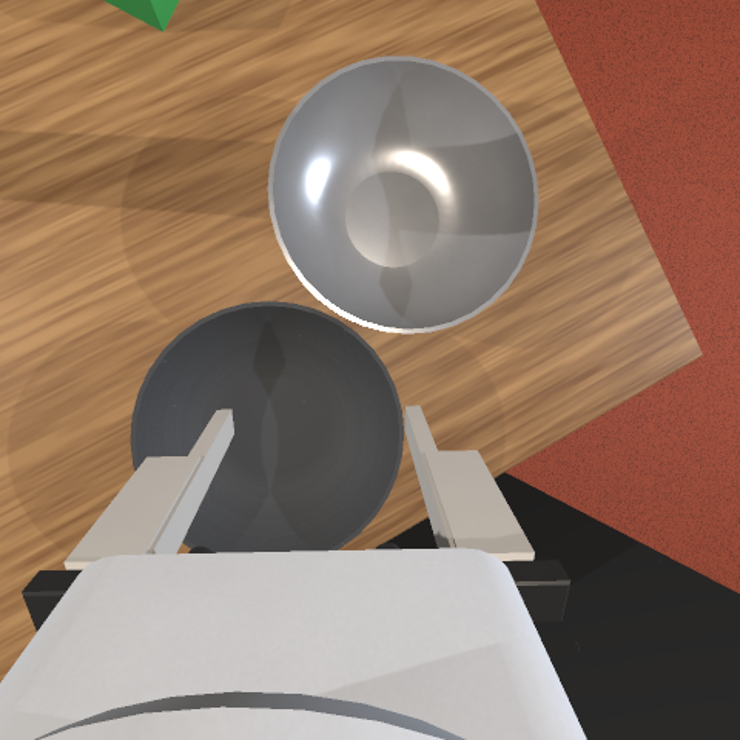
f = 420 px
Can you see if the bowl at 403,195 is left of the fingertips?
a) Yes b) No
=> b
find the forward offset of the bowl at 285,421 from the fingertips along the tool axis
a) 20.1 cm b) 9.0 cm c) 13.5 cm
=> c
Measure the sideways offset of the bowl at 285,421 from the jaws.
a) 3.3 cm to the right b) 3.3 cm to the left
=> b
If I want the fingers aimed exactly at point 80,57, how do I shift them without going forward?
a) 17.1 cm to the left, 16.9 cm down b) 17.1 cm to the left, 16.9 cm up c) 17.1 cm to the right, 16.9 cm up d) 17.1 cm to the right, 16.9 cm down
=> b
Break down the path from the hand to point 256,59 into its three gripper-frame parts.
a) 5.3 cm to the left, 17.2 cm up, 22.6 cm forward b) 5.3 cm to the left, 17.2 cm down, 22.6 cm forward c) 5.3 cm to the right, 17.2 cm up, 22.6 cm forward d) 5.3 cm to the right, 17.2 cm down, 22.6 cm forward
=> a
